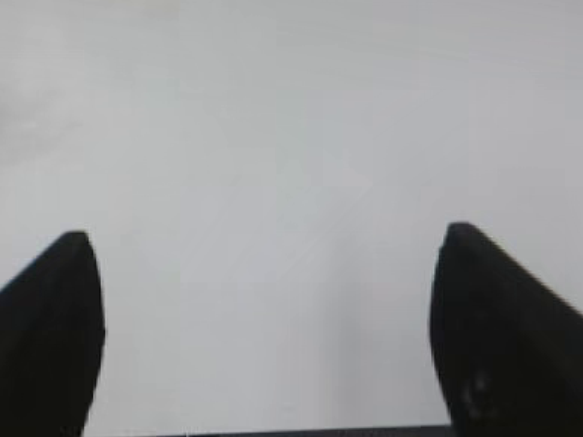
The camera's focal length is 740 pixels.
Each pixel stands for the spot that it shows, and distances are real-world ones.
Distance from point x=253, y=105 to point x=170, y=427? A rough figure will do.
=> I get 14 centimeters.
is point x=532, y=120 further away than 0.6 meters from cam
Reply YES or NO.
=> NO
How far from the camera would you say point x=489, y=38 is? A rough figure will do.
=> Its depth is about 34 centimeters.
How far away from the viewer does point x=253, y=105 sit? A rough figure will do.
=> Estimated at 33 centimeters.
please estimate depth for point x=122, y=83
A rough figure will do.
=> Depth: 33 centimeters.
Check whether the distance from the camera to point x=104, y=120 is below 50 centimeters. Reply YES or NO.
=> YES
